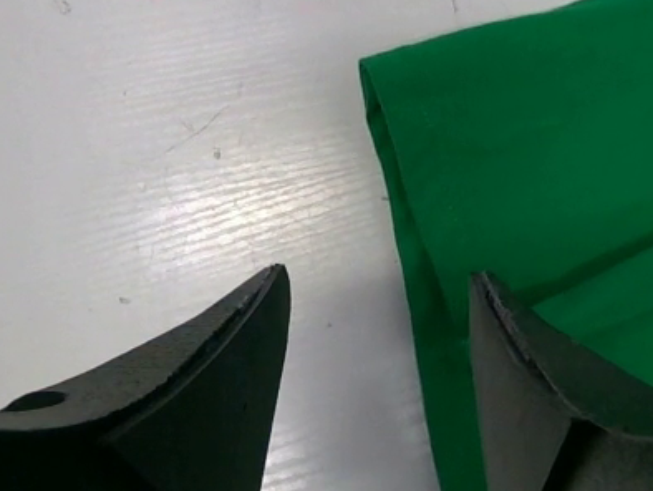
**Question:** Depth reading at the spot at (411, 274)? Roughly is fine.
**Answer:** Approximately 25 cm

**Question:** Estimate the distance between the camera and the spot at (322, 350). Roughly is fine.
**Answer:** Approximately 25 cm

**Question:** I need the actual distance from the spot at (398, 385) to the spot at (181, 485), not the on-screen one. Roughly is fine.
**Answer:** Approximately 18 cm

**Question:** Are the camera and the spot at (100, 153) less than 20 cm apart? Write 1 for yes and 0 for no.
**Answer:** 0

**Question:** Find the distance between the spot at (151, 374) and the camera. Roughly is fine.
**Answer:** Approximately 9 cm

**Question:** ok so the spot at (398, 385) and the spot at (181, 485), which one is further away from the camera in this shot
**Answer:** The spot at (398, 385)

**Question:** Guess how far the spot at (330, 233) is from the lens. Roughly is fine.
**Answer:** Approximately 25 cm

